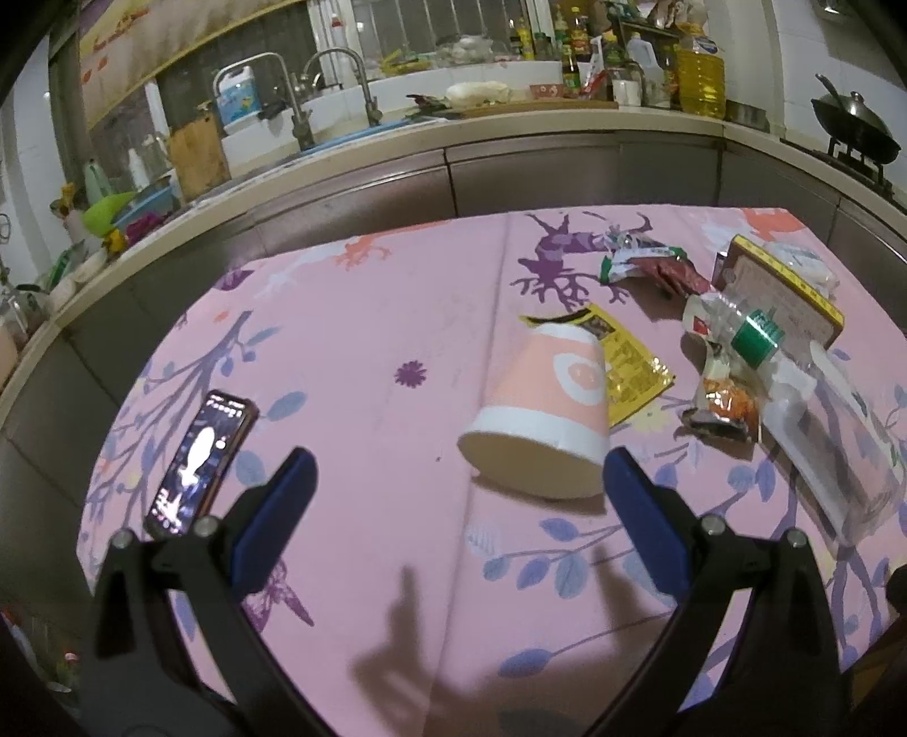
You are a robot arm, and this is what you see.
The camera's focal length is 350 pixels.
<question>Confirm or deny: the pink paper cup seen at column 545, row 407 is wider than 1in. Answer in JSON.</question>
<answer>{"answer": true}</answer>
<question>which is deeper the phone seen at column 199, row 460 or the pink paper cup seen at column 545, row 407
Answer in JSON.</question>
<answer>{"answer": "phone"}</answer>
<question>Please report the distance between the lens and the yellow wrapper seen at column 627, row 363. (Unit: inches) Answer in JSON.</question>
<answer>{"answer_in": 8.8}</answer>
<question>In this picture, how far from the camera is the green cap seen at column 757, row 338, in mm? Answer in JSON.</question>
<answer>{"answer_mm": 161}</answer>
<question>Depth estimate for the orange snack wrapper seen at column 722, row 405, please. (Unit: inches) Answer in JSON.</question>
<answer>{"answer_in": 6.6}</answer>
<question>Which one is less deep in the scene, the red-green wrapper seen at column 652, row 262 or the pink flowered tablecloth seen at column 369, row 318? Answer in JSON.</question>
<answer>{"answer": "red-green wrapper"}</answer>
